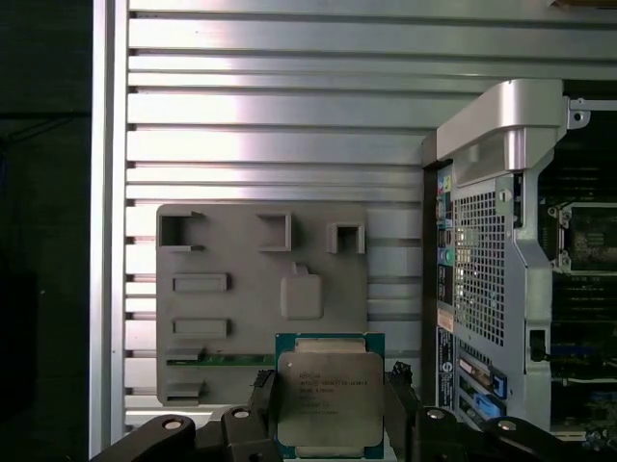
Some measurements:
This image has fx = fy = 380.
* **range to the green strip at [217, 361]:** 14.9in
* **distance between the cpu at [330, 397] and the grey fixture plate at [232, 250]:** 10.3in
* **camera depth of the cpu at [330, 397]:** 6.0in
* **lens-to-pixel [186, 307] distance:** 15.4in
* **the grey fixture plate at [232, 250] distance from lens:** 15.6in
* **distance camera to pixel [569, 243]:** 15.3in
* **distance camera to pixel [247, 276]:** 15.6in
